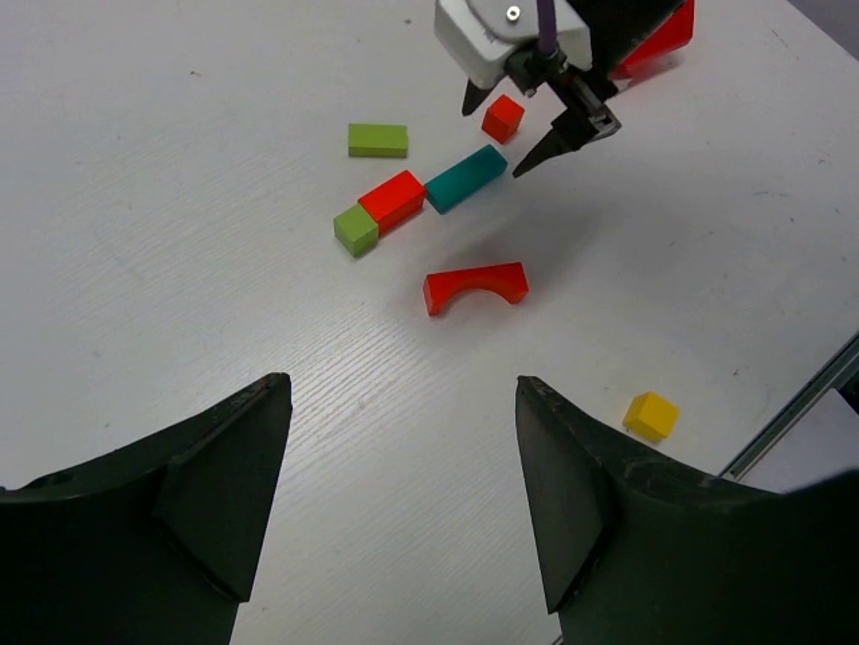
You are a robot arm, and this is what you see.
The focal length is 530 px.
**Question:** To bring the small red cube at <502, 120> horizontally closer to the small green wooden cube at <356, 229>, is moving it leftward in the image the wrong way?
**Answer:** no

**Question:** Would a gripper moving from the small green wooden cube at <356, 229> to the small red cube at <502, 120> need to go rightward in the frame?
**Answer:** yes

